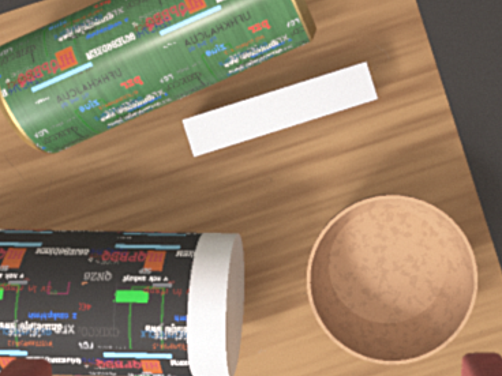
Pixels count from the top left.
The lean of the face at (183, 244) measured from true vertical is 20°.
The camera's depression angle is 80°.
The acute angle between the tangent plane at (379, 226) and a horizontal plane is 0°.
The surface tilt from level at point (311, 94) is 0°.
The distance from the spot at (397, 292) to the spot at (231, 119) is 11.4 cm.
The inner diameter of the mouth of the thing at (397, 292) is 7.2 cm.
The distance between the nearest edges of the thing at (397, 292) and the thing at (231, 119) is 4.1 cm.
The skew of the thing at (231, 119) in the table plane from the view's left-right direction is 18°.
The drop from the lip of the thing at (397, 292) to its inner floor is 2.7 cm.
